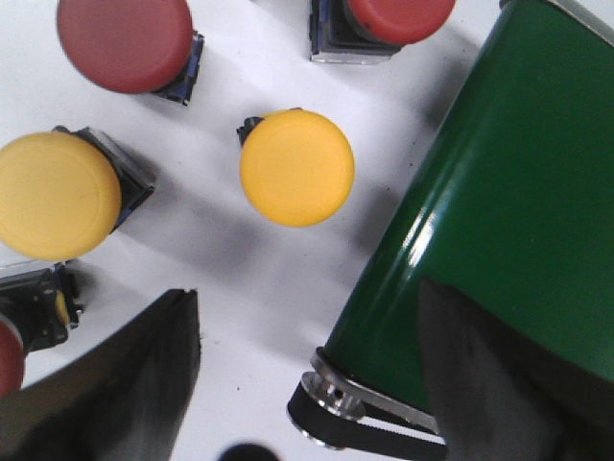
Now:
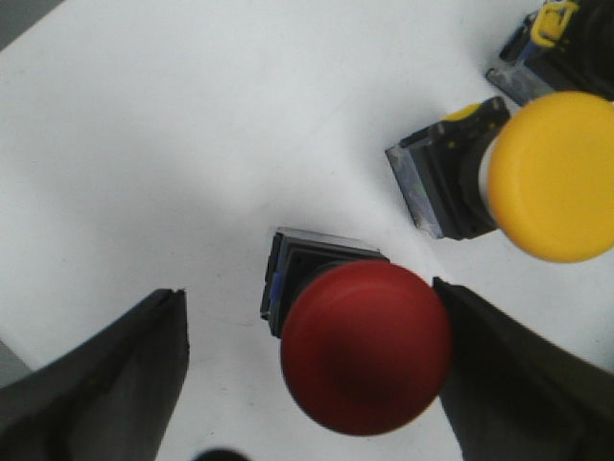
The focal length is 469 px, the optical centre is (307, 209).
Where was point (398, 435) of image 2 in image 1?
hidden
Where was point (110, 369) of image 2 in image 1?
on the gripper
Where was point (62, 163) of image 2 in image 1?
out of view
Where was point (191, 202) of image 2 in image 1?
out of view
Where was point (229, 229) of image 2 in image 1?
out of view
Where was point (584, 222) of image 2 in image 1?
[66, 228]
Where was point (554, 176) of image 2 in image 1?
[24, 206]
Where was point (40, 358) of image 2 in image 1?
out of view
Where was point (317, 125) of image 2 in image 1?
out of view
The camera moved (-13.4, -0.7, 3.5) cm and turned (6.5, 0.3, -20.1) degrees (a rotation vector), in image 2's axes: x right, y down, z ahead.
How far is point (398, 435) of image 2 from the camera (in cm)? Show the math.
Match in image 1: hidden, so can't triangulate
Depth ≈ 18.7 cm
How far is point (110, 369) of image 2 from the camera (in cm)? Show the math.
Match in image 1: it moves with the camera, so can't triangulate
Depth ≈ 7.8 cm
